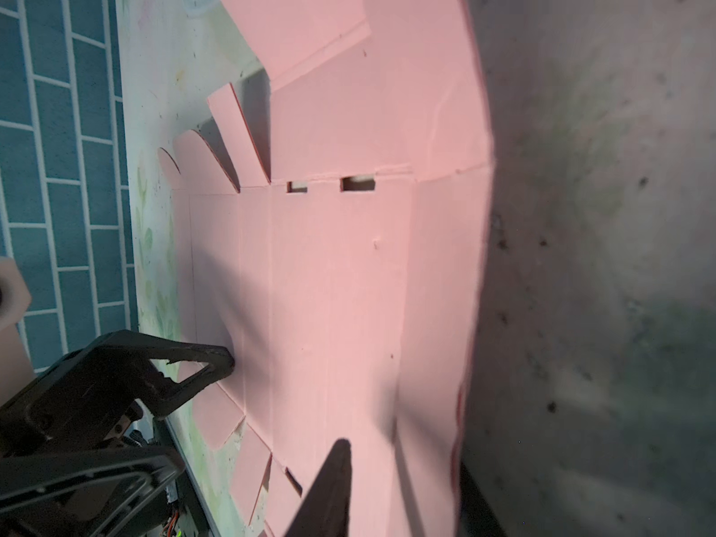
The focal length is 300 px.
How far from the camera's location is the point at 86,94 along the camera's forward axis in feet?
1.668

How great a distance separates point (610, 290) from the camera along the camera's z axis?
0.060 m

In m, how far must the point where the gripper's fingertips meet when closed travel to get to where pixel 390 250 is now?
0.059

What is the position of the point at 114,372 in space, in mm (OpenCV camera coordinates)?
(-164, 67, 221)

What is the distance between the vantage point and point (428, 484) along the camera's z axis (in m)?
0.092

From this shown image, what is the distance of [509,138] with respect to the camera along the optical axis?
0.074 metres

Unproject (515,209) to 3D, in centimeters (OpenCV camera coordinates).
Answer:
(4.0, -1.4, 7.4)

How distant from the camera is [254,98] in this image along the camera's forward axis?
17.1 cm

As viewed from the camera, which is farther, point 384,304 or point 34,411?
point 34,411

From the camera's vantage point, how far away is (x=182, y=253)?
0.306 m

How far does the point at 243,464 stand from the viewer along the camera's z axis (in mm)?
217

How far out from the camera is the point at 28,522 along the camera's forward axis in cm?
14.2

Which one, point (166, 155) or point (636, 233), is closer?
point (636, 233)

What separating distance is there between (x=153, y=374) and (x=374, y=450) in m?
0.191

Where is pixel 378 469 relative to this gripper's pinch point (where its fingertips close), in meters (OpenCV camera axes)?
(0.000, 0.016, 0.019)

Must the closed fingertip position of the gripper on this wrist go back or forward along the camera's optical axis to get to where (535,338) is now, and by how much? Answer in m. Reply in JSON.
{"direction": "back", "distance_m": 0.020}

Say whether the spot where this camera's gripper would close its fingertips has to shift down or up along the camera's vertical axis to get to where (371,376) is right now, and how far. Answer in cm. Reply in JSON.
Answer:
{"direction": "up", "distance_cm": 1.7}

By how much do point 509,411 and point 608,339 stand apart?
3.1 cm

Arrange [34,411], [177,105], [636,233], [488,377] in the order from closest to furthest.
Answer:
[636,233] → [488,377] → [34,411] → [177,105]

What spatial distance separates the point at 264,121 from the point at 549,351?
158mm

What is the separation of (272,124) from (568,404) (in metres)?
0.156

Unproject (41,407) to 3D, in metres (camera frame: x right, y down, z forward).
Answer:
(-0.165, 0.069, 0.175)

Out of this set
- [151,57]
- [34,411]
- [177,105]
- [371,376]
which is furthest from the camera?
[151,57]

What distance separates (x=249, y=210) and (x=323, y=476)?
140 millimetres

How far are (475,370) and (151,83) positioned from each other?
0.414m

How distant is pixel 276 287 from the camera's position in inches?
6.31

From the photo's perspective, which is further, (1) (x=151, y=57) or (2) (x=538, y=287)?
(1) (x=151, y=57)
